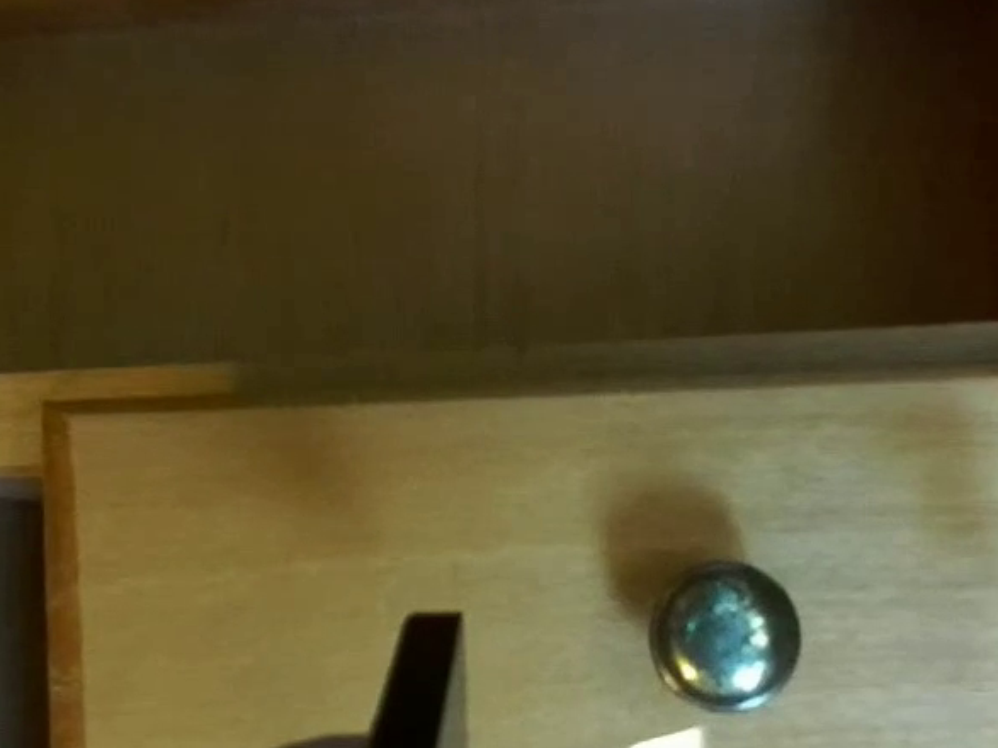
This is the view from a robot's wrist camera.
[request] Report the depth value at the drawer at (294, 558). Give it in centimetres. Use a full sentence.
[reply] Along the camera's viewing axis, the drawer at (294, 558) is 21.1cm out.
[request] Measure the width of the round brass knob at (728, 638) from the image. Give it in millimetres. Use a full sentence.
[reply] The round brass knob at (728, 638) is approximately 23mm in width.
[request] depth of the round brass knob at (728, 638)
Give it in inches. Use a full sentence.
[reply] The round brass knob at (728, 638) sits 7.5in from the camera.
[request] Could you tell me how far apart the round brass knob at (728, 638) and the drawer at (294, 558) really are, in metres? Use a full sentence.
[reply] In the real scene, the round brass knob at (728, 638) and the drawer at (294, 558) are separated by 0.075m, point to point.
